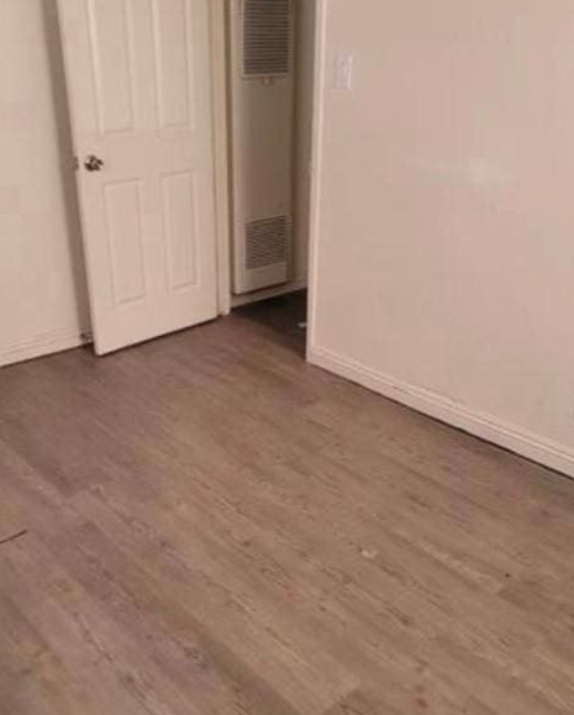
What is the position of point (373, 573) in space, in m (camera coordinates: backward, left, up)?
(-2.10, -0.25, -0.62)

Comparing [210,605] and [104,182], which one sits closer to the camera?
[210,605]

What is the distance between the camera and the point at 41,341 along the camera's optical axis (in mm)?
3358

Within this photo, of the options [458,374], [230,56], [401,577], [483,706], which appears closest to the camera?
[483,706]

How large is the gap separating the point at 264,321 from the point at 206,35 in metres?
1.45

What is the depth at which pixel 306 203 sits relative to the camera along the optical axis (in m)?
4.10

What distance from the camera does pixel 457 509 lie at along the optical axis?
7.81 ft

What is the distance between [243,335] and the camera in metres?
3.65

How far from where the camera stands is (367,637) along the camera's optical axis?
1887 millimetres

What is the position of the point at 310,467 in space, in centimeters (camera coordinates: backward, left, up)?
(-258, -8, -39)

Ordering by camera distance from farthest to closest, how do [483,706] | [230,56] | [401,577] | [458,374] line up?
[230,56] → [458,374] → [401,577] → [483,706]

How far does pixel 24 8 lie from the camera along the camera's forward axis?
2.83 meters

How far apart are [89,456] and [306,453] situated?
797mm

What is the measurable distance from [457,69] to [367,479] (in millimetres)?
1456

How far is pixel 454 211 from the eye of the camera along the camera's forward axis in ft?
8.52

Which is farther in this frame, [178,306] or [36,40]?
[178,306]

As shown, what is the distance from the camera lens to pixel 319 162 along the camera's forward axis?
2.97m

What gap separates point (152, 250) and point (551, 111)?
1.88 m

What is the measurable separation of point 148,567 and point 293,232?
2.45 meters

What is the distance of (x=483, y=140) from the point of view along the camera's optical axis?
2441 millimetres

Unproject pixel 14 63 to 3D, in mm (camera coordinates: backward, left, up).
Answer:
(-2878, 1126, 1213)

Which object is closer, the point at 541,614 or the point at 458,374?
the point at 541,614

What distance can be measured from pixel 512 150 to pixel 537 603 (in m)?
1.42
